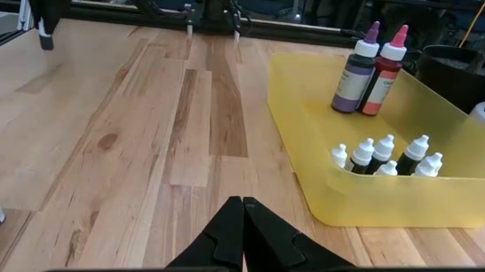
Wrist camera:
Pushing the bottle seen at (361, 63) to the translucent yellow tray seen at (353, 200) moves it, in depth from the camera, closer
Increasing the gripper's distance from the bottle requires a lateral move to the left.
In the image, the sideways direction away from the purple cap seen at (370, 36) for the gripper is left.
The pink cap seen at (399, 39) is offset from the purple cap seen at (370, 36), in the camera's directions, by 1.6 inches right, 0.0 inches down and 0.3 inches forward.
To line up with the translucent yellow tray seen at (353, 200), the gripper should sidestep right.
